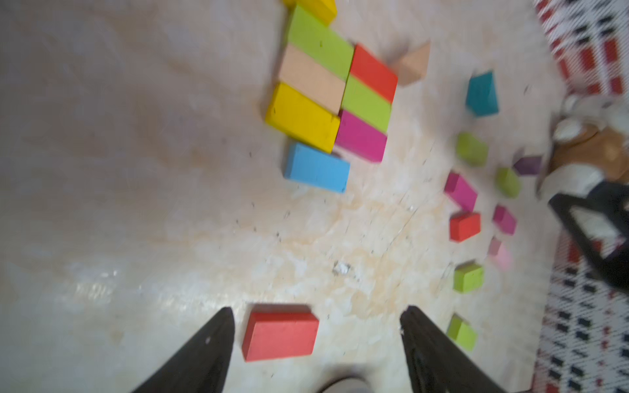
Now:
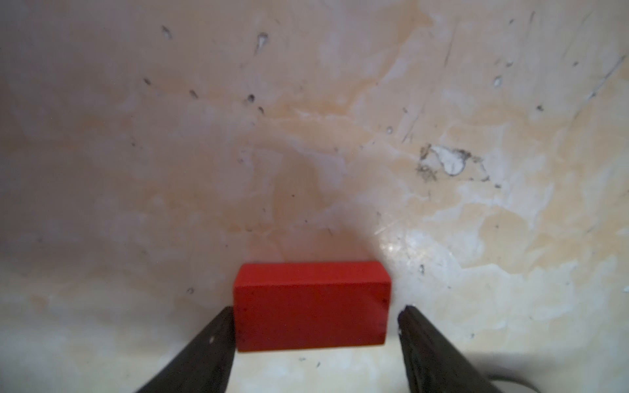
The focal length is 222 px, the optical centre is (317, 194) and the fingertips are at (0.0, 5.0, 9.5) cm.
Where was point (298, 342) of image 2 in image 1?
[275, 353]
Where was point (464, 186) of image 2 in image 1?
[347, 279]
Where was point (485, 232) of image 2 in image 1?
[352, 299]
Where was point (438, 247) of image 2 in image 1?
[335, 306]
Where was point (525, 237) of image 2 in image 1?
[366, 302]
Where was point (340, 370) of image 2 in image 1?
[282, 379]
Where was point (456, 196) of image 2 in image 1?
[344, 283]
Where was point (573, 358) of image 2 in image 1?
[381, 364]
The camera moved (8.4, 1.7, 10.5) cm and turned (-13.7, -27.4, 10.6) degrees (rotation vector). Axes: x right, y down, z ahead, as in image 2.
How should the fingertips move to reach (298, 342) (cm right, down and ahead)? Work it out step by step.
Match in image 1: (275, 353)
Lens distortion: small
Corrected for the turn = (275, 353) rotated by (13.7, 27.4, -10.6) degrees = (406, 284)
Disparity in x = 406 − 298 = 108 px
Pixels from centre = 406 − 317 = 89 px
Depth = (focal length × move right − pixels from centre × move ahead) / disparity = (222 × 8.4 − 89 × 10.5) / 108 = (1864.8 − 934.5) / 108 = 930.3 / 108 = 8.6 cm
Right of the camera ≈ -0.8 cm
Down from the camera ≈ 5.4 cm
Offset = (right, down, depth) − fingertips = (-0.8, 5.4, 8.6) − (0.0, 5.0, 9.5) = (-0.8, 0.4, -0.9) cm
If I closed now, would that point be between the fingertips? yes
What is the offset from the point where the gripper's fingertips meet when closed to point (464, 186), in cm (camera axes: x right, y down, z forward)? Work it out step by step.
Match in image 1: (347, 279)
Lens distortion: small, but non-square pixels can throw off triangulation
Depth ≈ 9.5 cm
Right of the camera = (x − centre x) × depth / focal length = (464 − 317) × 9.5 / 222 = 6.3 cm
Down from the camera = (y − centre y) × depth / focal length = (186 − 194) × 9.5 / 222 = -0.3 cm
Offset = (right, down, depth) − fingertips = (6.3, -0.3, 9.5) − (0.0, 5.0, 9.5) = (6.3, -5.3, 0.0) cm
If I closed now, would that point be between the fingertips? no
